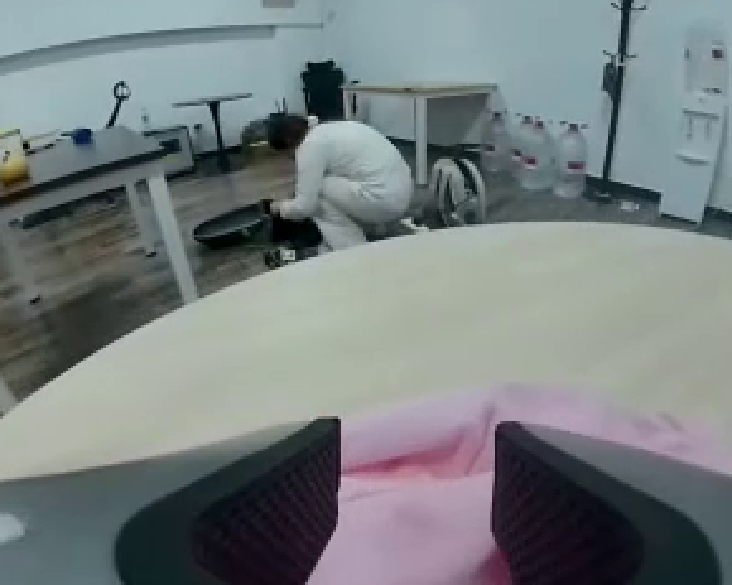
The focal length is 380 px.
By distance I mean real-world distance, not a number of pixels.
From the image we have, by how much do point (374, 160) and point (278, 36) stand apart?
344.5cm

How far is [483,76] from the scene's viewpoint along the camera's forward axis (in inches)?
113.54

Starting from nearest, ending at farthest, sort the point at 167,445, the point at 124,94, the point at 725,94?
the point at 167,445 → the point at 725,94 → the point at 124,94

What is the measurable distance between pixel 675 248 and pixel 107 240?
2.970m

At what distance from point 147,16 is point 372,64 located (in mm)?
2445

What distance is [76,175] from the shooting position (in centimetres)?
88.7

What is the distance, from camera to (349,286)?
1.153ft

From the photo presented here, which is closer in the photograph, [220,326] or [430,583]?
[430,583]

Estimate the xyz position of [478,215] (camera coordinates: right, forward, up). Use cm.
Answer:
(62.9, 205.0, 42.9)

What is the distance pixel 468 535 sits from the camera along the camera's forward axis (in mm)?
128

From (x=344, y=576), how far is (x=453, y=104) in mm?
3752

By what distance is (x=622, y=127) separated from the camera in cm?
214.8

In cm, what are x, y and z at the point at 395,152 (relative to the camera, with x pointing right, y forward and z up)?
(13.1, 176.1, 67.7)

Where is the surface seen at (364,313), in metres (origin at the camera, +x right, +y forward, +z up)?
(-0.001, 0.315, -0.018)

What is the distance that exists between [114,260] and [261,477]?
8.427 ft

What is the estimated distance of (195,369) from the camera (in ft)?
0.890

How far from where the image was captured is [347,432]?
0.180 meters

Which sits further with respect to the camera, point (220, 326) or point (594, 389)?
point (220, 326)

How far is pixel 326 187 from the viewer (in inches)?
68.94

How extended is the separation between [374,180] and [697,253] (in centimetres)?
149.0

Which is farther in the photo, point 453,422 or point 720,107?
point 720,107

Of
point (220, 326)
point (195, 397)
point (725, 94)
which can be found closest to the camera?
point (195, 397)

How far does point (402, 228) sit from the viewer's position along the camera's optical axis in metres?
2.152
